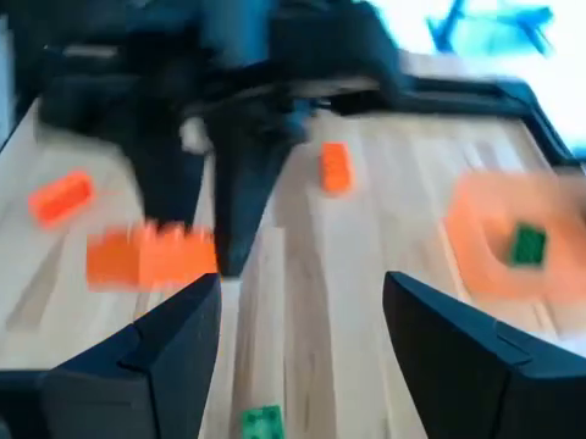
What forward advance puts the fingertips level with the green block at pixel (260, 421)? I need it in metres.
0.134 metres
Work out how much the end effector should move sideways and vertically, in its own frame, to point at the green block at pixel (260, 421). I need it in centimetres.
1.9 centimetres to the left, 19.7 centimetres down
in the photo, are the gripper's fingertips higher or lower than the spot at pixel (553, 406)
higher
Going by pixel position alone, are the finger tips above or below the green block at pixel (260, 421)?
above
